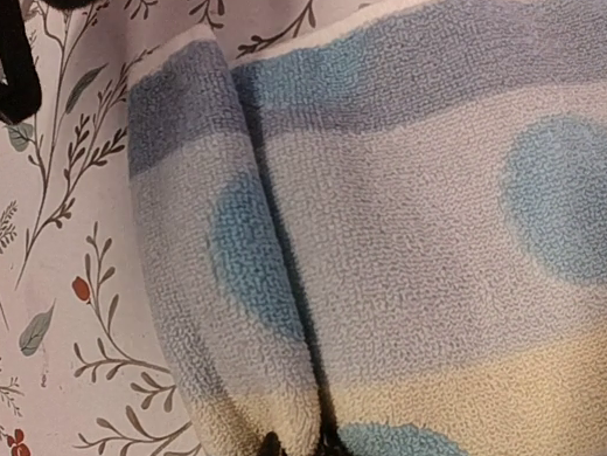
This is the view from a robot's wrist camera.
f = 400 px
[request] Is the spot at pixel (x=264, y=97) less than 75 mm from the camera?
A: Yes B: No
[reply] B
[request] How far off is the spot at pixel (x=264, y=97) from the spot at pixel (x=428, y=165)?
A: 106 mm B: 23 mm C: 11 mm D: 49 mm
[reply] D
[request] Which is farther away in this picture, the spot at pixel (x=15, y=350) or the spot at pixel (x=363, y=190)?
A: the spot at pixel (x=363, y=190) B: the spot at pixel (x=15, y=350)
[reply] B
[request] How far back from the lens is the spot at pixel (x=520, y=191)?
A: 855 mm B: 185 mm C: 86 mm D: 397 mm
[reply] C
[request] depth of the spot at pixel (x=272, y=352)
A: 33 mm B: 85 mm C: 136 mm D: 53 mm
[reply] B
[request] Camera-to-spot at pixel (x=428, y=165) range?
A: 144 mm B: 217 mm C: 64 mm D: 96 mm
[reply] D
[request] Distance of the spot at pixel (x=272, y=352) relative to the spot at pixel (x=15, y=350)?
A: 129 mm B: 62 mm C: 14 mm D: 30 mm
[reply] A
